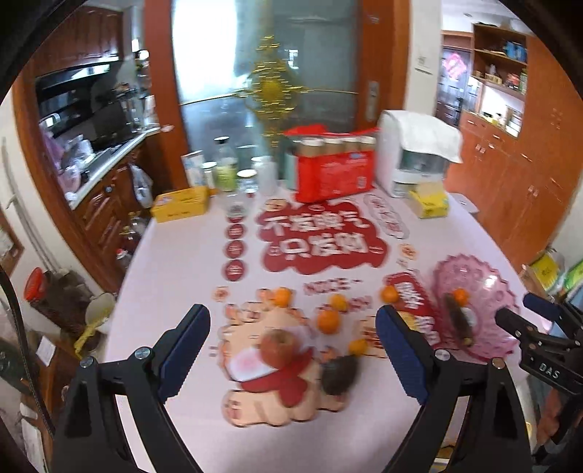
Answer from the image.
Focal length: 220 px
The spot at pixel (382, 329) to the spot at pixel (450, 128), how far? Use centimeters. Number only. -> 80.3
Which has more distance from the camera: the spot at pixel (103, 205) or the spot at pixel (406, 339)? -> spot at pixel (103, 205)
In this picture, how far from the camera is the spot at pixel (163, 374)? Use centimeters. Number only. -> 6.2
